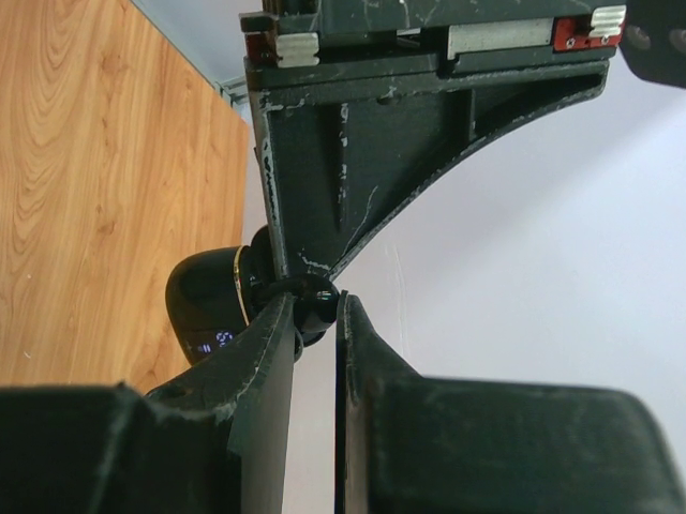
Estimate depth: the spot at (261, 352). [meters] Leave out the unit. 0.097
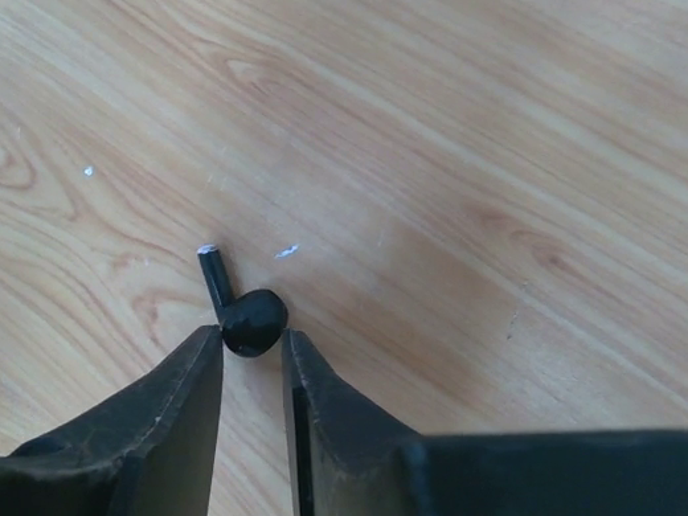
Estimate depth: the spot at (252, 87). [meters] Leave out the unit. 0.146
